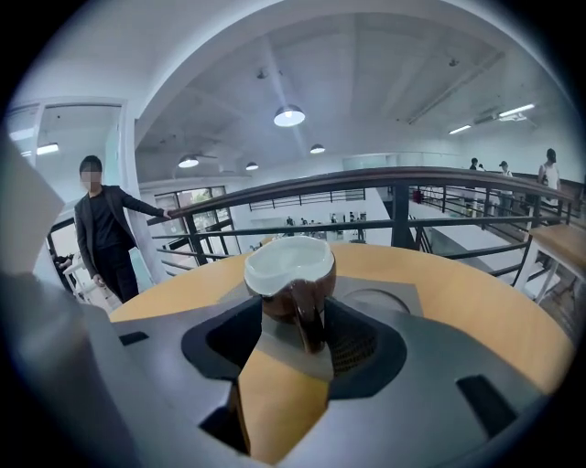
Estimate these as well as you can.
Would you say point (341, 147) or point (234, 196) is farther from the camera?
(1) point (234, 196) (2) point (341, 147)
(2) point (341, 147)
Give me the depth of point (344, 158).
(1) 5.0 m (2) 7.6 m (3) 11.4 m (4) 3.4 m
(1) 5.0 m
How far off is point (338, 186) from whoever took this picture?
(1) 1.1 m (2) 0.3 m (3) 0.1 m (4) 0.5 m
(4) 0.5 m
